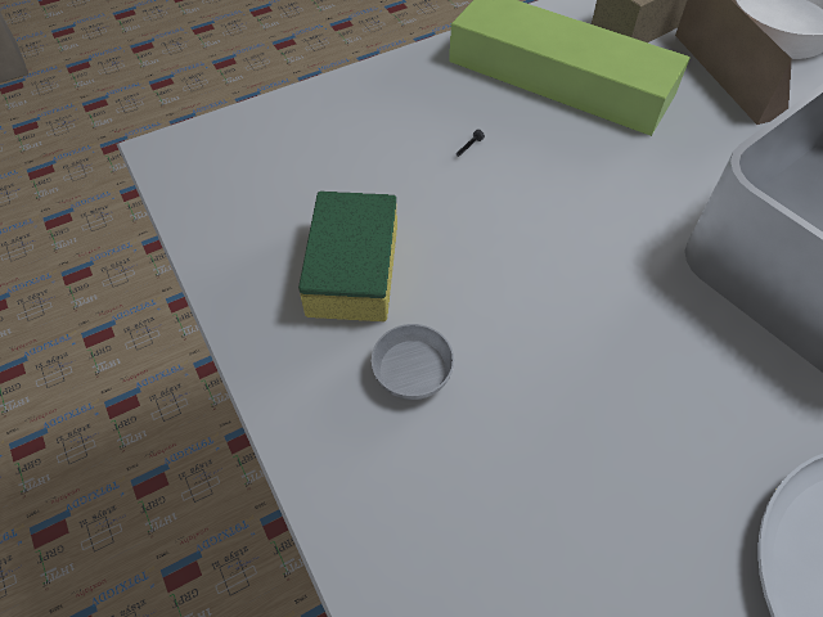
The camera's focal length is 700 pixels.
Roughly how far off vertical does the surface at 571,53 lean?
90 deg
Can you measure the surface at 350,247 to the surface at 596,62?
27.1cm
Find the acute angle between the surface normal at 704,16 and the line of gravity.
90 deg
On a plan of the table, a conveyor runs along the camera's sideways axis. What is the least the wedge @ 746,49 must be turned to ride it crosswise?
19 deg
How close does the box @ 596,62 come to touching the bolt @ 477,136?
7.4cm
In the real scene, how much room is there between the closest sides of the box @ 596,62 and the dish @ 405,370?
26.5cm
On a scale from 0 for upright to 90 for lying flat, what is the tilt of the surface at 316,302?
1 deg
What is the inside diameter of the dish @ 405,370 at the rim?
5.0cm
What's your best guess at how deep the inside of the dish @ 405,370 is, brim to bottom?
1.3cm
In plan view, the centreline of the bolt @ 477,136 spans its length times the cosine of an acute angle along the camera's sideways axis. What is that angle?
51 deg
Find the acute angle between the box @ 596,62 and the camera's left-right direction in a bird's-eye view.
31 deg
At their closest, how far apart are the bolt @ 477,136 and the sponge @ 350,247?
8.6cm
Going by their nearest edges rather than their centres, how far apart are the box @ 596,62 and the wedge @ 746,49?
4.4cm
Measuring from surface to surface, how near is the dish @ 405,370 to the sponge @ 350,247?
1.5cm
